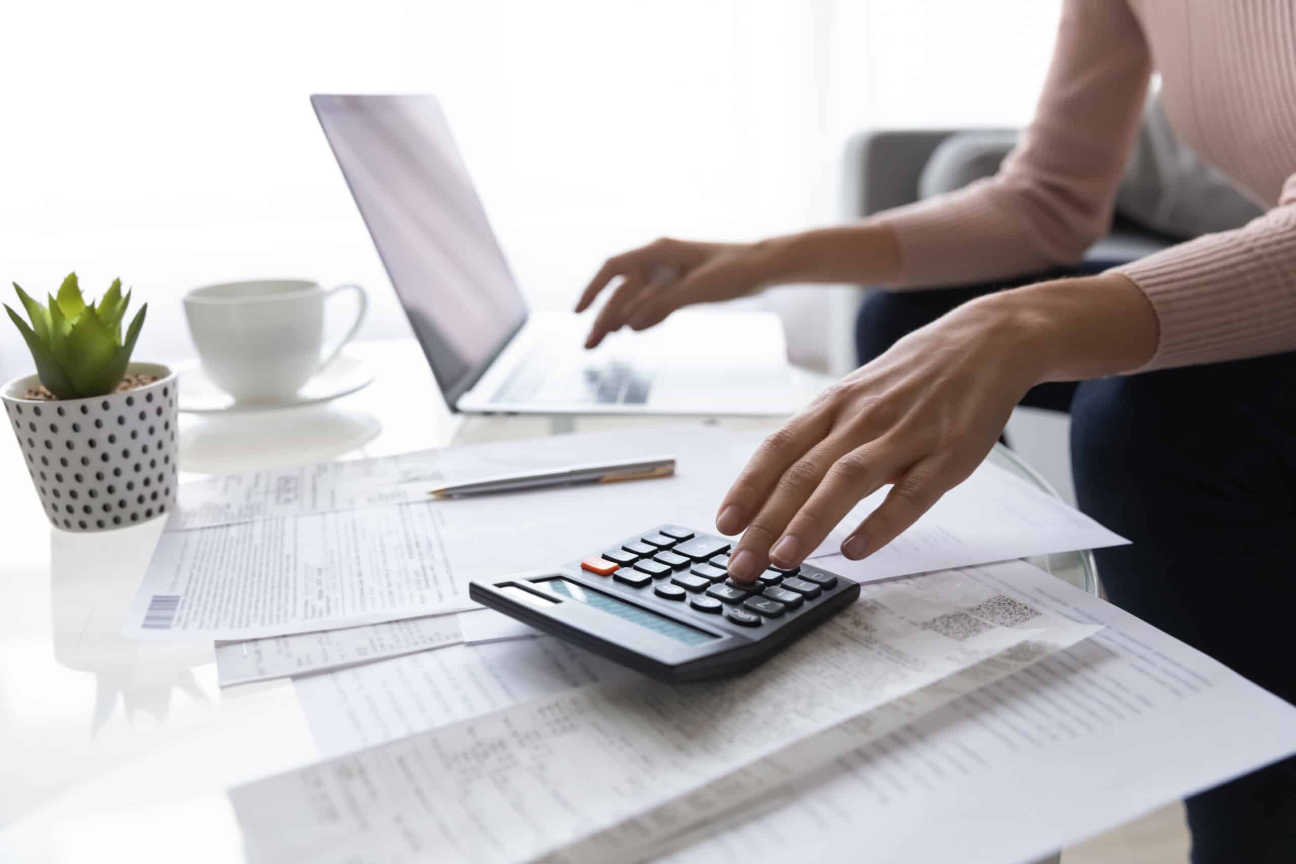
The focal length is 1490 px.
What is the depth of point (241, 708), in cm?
61.7
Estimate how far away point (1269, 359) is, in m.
0.858
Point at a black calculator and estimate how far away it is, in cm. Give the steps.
Position in the image: (670, 603)
Edges: (468, 594), (849, 603)
Apparent span = sqrt((849 - 468)^2 + (603 - 594)^2) = 381 px
True span ≈ 16.1 cm
Distance = focal length * true span / apparent span = 1490 * 16.1 / 381 = 63.0 cm
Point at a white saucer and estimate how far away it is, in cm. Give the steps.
Position in the image: (308, 395)
Edges: (180, 398), (372, 377)
Apparent span = sqrt((372 - 180)^2 + (398 - 377)^2) = 193 px
True span ≈ 13.4 cm
Distance = focal length * true span / apparent span = 1490 * 13.4 / 193 = 103.5 cm
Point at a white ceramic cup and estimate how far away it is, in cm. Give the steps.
Position in the image: (263, 334)
Edges: (193, 342), (359, 324)
Apparent span = sqrt((359 - 193)^2 + (342 - 324)^2) = 167 px
True span ≈ 10.9 cm
Distance = focal length * true span / apparent span = 1490 * 10.9 / 167 = 97.3 cm
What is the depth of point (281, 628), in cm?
66.0
